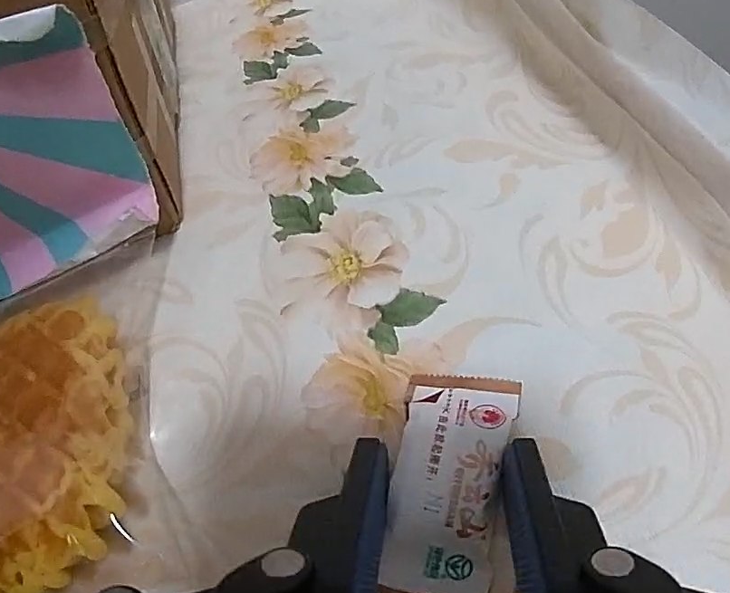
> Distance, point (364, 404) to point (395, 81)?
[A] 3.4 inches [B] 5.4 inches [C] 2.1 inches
[B] 5.4 inches
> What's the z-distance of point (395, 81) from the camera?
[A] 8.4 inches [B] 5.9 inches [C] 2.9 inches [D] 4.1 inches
[A] 8.4 inches
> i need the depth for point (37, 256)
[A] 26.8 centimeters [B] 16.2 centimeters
[B] 16.2 centimeters
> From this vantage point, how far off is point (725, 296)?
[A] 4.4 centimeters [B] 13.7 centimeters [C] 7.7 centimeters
[B] 13.7 centimeters
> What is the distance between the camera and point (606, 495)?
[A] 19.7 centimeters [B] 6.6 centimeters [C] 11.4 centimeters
[C] 11.4 centimeters
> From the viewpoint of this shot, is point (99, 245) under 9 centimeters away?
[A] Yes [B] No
[B] No
